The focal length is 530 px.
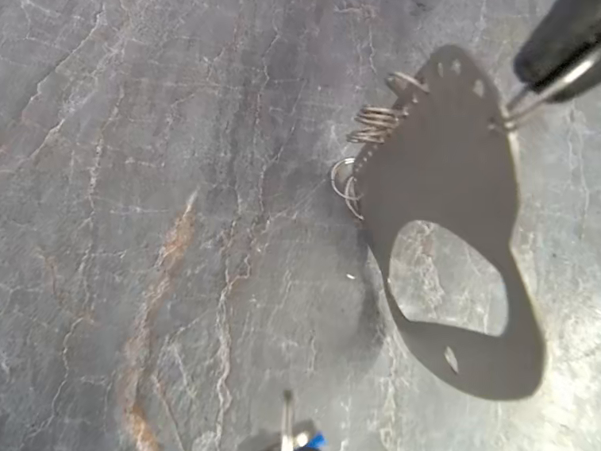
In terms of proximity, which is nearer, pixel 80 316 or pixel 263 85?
pixel 80 316

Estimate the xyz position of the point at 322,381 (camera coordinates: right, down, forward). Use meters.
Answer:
(0.008, 0.060, 0.230)

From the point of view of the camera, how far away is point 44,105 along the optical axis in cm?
26.4

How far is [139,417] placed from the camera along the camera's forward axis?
222 millimetres

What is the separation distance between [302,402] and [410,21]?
0.637ft

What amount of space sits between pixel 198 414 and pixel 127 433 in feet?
0.095

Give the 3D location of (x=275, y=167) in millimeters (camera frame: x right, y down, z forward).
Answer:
(-13, -27, 260)

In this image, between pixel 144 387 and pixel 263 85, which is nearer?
pixel 144 387

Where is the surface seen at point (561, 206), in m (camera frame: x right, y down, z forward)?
(0.123, -0.009, 0.261)

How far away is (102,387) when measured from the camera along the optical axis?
224 mm

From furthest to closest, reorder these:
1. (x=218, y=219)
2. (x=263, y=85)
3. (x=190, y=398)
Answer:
(x=263, y=85) → (x=218, y=219) → (x=190, y=398)

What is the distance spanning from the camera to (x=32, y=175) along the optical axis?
25.3 centimetres

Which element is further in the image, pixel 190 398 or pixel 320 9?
pixel 320 9

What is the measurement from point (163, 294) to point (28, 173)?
8.9 centimetres

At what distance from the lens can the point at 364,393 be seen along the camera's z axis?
9.04 inches

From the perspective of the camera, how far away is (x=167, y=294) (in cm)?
23.8

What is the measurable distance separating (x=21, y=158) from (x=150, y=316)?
100 millimetres

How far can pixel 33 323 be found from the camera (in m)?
0.231

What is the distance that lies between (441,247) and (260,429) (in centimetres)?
10.9

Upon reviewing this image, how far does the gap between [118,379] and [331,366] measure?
0.089 meters

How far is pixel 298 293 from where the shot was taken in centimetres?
24.1

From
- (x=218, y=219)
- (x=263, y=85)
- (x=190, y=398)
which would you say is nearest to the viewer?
(x=190, y=398)

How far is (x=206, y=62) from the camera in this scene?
27.8cm
